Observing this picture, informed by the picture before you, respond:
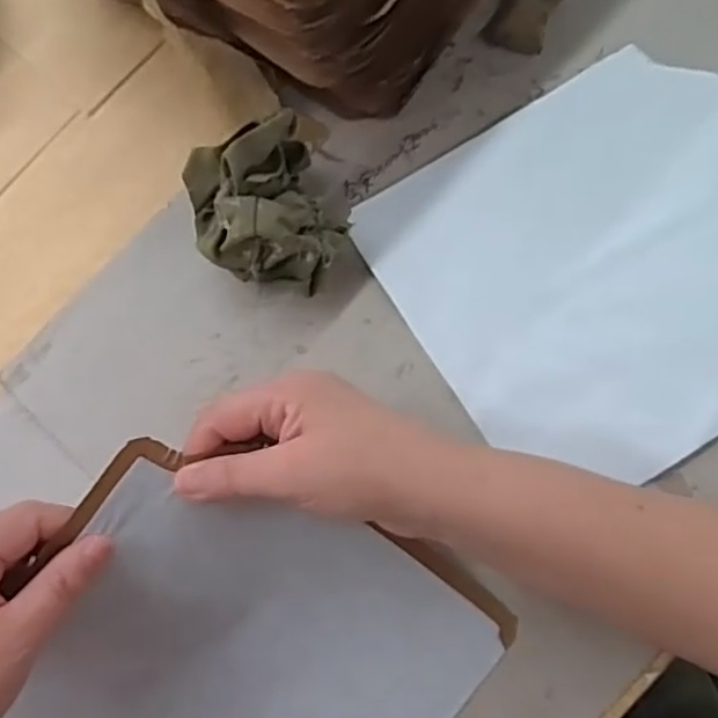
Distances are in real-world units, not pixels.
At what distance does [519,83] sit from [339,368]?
19.8 centimetres

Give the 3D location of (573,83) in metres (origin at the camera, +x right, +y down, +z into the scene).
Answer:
(0.120, -0.152, 0.440)

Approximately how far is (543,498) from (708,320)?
0.15 m

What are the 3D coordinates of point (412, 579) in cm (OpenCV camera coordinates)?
(2.7, 11.4, 35.8)

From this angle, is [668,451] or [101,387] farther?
[101,387]

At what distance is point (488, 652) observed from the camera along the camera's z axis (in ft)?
1.16

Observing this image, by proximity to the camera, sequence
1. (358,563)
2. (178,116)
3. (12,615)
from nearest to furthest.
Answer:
(12,615)
(358,563)
(178,116)

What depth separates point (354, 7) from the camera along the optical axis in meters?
0.35

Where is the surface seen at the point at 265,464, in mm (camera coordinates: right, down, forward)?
(-40, 46, 302)

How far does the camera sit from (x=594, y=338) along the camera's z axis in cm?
39.3

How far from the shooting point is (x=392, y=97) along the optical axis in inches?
16.77

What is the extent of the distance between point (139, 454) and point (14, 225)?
0.21m

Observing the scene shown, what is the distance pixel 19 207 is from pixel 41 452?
0.504ft

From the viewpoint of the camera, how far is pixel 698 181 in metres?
0.41

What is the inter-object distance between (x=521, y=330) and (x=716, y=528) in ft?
0.49

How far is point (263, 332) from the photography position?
1.351ft

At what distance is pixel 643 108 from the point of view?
42.6 cm

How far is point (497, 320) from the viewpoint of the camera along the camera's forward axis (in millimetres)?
402

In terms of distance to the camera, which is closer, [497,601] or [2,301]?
[497,601]

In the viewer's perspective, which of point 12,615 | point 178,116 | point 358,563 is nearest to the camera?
point 12,615

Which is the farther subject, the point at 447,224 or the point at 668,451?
the point at 447,224

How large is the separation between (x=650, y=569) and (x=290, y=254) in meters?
0.23

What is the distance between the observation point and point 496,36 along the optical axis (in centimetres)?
45.6
